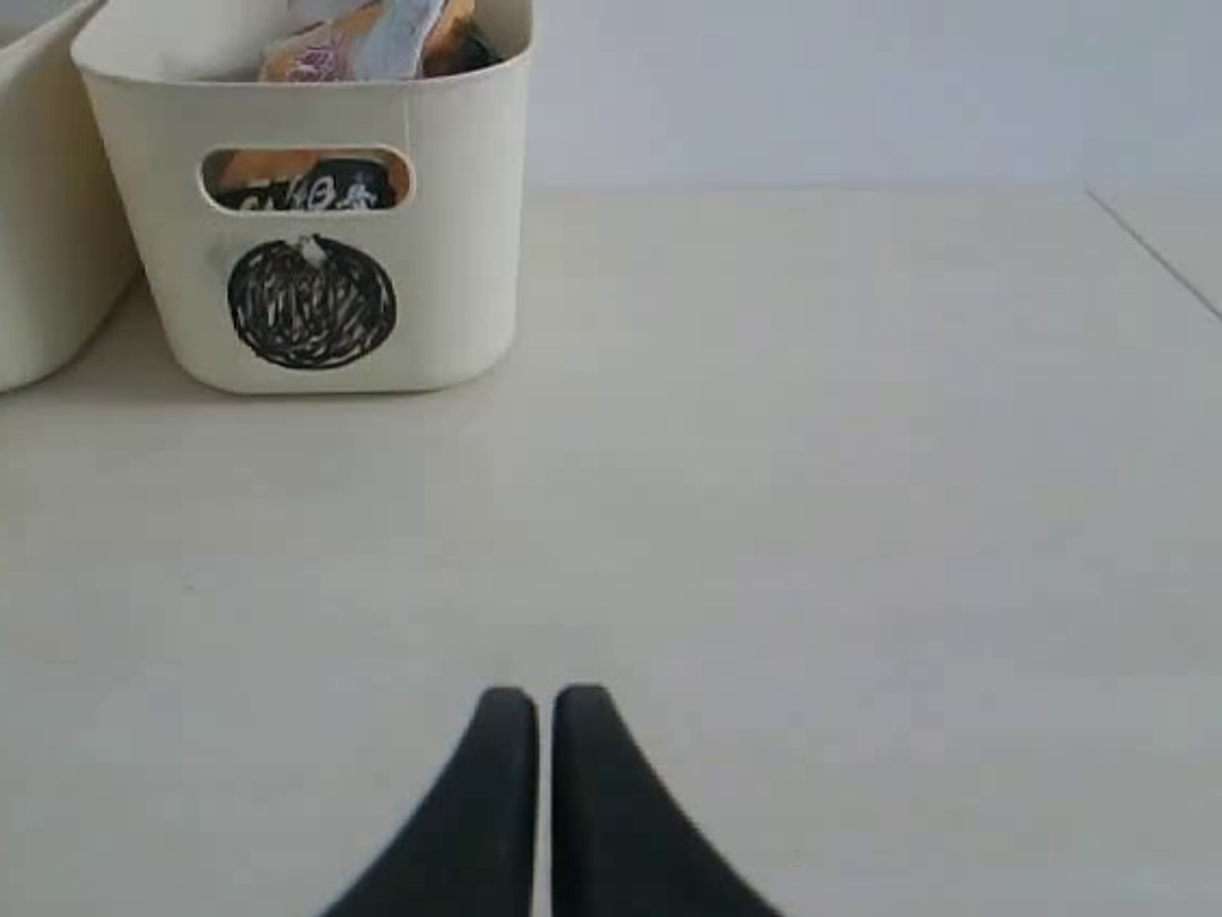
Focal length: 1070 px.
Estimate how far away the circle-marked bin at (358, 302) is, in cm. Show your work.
Actual span ≈ 15.7 cm
Edges: (122, 197), (521, 197)
Span in pixels = 521 − 122 = 399 px
Distance = focal length × actual span / span in pixels = 1070 × 15.7 / 399 = 42.1 cm
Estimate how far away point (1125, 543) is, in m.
0.405
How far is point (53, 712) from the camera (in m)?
0.335
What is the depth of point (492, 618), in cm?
36.9
